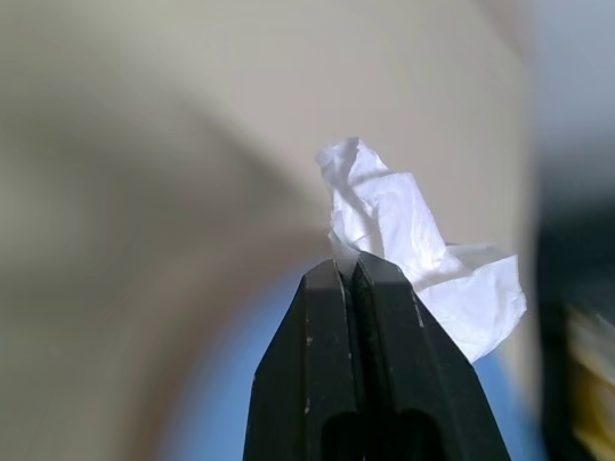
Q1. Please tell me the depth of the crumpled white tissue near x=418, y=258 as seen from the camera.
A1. Around 4.5 inches.

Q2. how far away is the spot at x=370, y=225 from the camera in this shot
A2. Around 4.2 inches.

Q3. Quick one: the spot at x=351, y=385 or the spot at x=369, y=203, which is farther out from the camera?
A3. The spot at x=369, y=203.

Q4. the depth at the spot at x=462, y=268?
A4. Around 4.7 inches.

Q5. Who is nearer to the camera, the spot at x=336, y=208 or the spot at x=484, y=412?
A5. The spot at x=484, y=412.

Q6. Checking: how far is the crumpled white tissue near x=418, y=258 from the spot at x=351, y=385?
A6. Around 2.3 inches.

